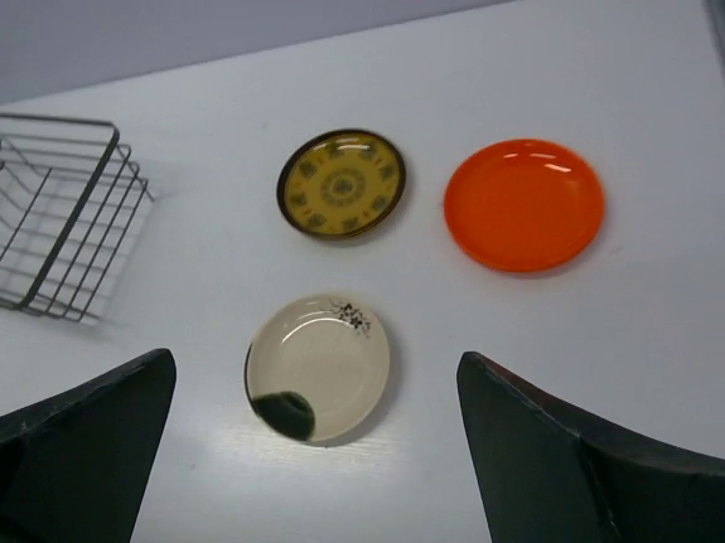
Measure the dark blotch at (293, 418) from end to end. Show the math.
Physical size ≈ 6.2 cm
Edge pixels: (267, 395), (312, 434)
Apparent size = √((312 − 267)² + (434 − 395)²) = 60 px
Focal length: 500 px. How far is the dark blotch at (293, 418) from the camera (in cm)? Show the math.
Distance from the camera = focal length × physical size ÷ apparent size = 500 × 6.2 ÷ 60 = 51.7 cm
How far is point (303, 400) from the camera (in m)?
0.500
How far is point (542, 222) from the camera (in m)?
0.496
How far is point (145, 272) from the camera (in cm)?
62.3
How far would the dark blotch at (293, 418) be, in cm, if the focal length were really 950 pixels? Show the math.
Distance from the camera = focal length × physical size ÷ apparent size = 950 × 6.2 ÷ 60 = 98.2 cm
